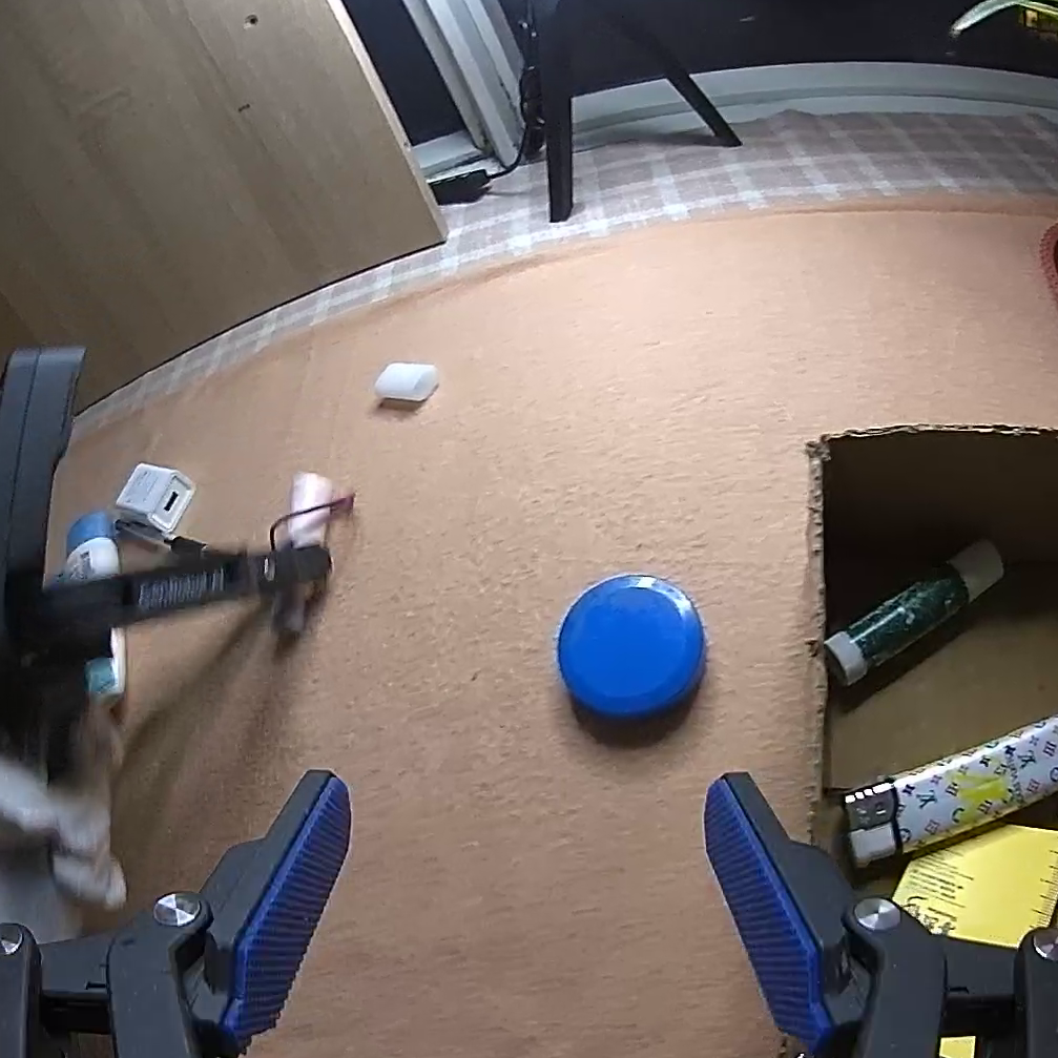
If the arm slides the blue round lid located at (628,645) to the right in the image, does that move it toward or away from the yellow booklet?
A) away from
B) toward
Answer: B
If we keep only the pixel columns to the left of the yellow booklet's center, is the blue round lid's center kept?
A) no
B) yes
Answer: B
